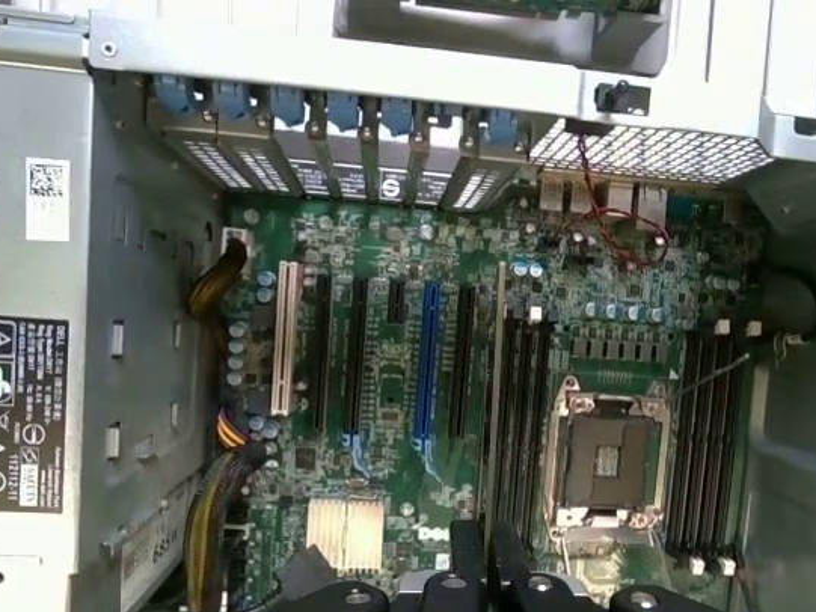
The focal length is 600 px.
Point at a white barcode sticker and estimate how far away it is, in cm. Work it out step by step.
Location: (47, 198)
Edges: (48, 159), (48, 240)
Apparent size = 240 − 159 = 81 px
Physical size ≈ 2.6 cm
Distance from the camera = focal length × physical size / apparent size = 600 × 2.6 / 81 = 19.3 cm
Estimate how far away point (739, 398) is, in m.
0.369
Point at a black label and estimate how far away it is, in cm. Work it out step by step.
Location: (9, 413)
Edges: (6, 511), (11, 318)
Apparent size = √((11 − 6)² + (511 − 318)²) = 193 px
Physical size ≈ 6.4 cm
Distance from the camera = focal length × physical size / apparent size = 600 × 6.4 / 193 = 19.9 cm
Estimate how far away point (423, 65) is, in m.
0.193
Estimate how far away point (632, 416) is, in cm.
36.5
